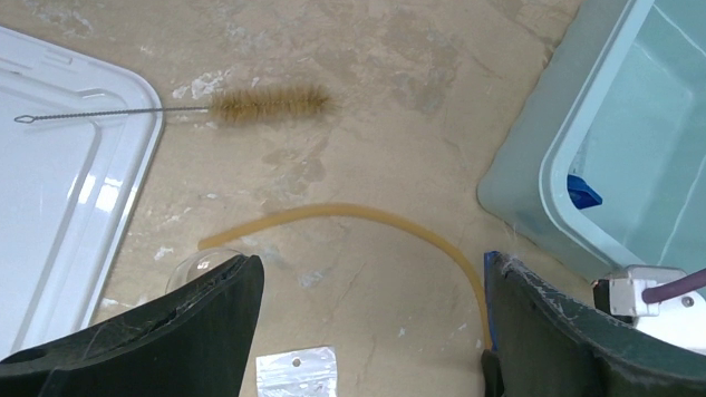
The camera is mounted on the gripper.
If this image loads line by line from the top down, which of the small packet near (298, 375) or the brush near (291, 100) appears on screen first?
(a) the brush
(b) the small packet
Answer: (a)
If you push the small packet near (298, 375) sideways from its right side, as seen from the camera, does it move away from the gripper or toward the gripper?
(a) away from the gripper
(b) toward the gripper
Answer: (a)
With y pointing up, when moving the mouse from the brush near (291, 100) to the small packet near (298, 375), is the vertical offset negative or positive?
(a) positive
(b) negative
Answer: (b)
